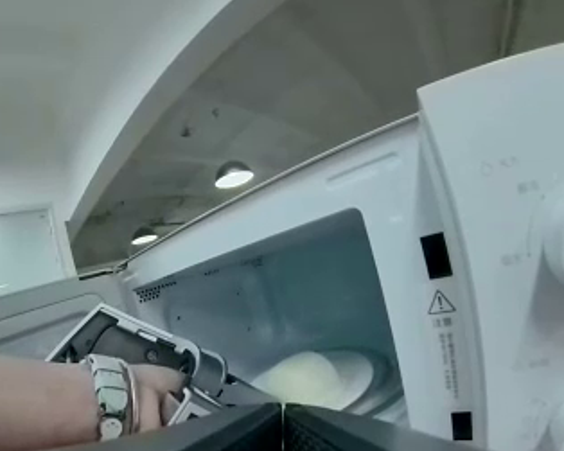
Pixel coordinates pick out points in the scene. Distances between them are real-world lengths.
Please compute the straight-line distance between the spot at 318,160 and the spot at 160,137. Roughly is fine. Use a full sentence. Going straight from the spot at 318,160 to the spot at 160,137 covers 4.2 m.
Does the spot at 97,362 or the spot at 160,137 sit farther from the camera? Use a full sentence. In this photo, of the spot at 97,362 and the spot at 160,137, the more distant one is the spot at 160,137.
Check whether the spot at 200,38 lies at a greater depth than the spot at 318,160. Yes
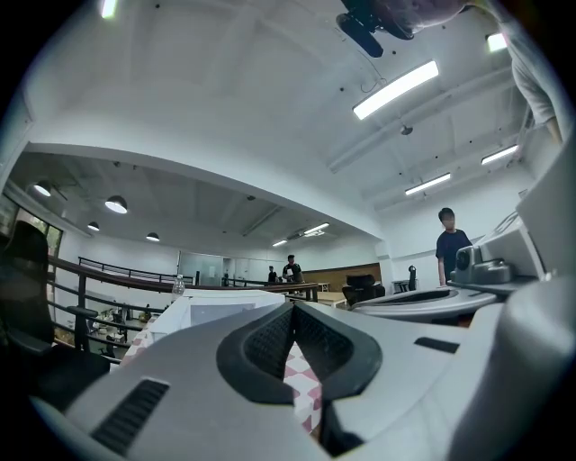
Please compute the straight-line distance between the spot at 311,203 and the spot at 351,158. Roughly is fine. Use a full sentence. Going straight from the spot at 311,203 to the spot at 351,158 covers 1.5 m.
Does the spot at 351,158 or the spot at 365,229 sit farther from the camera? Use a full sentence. In this photo, of the spot at 351,158 and the spot at 365,229, the more distant one is the spot at 365,229.
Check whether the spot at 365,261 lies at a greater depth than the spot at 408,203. Yes
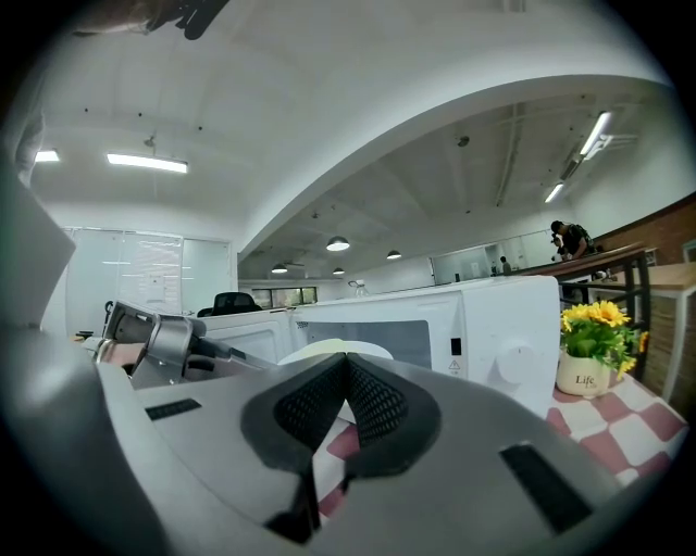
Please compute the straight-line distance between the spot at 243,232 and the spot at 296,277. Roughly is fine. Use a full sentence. Going straight from the spot at 243,232 to the spot at 296,277 covers 3.0 m.
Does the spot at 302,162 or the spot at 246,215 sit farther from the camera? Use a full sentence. In this photo, of the spot at 302,162 and the spot at 246,215, the more distant one is the spot at 246,215.
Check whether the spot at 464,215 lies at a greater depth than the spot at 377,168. Yes
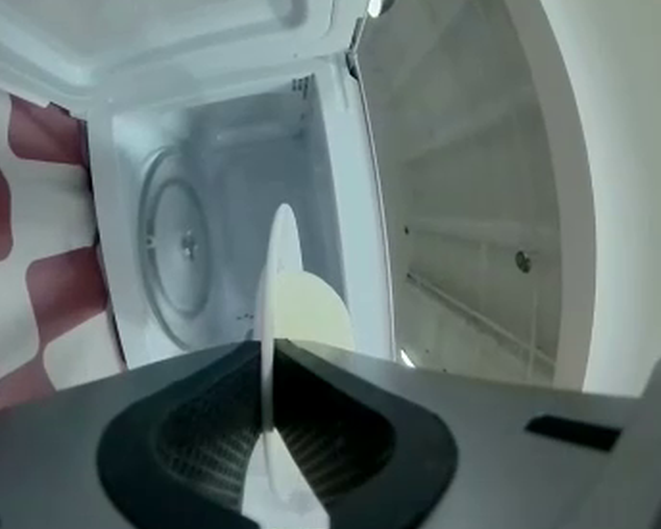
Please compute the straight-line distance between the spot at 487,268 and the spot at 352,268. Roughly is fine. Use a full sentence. Going straight from the spot at 487,268 to the spot at 352,268 covers 4.3 m.
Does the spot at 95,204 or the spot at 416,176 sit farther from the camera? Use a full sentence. In this photo, of the spot at 95,204 and the spot at 416,176, the more distant one is the spot at 416,176.
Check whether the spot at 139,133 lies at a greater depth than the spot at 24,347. Yes
